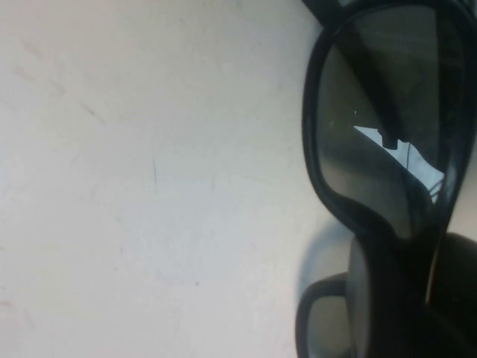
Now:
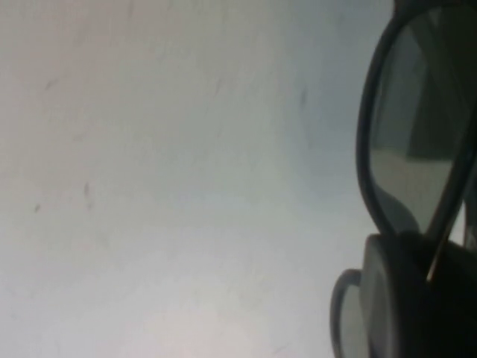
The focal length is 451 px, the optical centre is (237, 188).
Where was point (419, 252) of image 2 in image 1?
on the gripper
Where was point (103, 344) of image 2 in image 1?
[215, 184]
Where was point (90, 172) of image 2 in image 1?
out of view
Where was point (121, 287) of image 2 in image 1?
[250, 91]
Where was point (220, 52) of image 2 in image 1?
out of view
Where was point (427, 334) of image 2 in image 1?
on the gripper
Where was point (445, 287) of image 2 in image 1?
on the gripper
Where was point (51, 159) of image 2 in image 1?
out of view
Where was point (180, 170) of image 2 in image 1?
out of view
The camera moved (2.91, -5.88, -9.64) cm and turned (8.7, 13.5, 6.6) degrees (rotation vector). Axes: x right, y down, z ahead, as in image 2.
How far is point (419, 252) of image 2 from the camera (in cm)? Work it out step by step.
Same point in image 1: it moves with the camera, so can't triangulate
Depth ≈ 10.6 cm
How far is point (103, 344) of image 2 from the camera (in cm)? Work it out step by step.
Same point in image 1: (215, 184)
Lens distortion: small
Corrected for the turn = (215, 184) rotated by (-8.7, -13.5, -6.6) degrees = (108, 263)
Disparity in y = 263 − 344 = -81 px
Pixels from centre = 263 − 188 = 75 px
Depth = (focal length × move down − pixels from centre × move ahead) ÷ disparity = (451 × (-5.88) − 75 × (-9.64)) ÷ (-81) = (-2651.88 − (-723)) ÷ (-81) = -1928.88 ÷ (-81) = 23.8 cm
